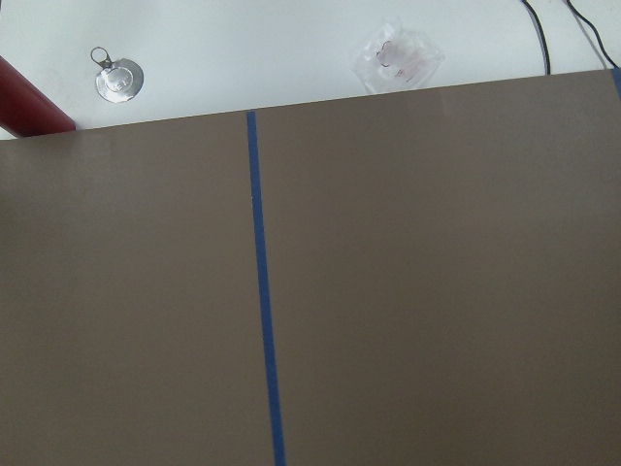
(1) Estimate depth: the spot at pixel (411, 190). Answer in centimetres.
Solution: Roughly 46.0 centimetres.
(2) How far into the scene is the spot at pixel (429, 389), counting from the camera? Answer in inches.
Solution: Estimated at 16.2 inches.
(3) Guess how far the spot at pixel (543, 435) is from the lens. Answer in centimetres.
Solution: It's 39.6 centimetres away.
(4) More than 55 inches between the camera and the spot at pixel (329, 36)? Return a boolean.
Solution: False
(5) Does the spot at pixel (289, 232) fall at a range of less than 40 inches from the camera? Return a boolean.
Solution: True
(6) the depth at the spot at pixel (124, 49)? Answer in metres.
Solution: Roughly 0.659 metres from the viewpoint.
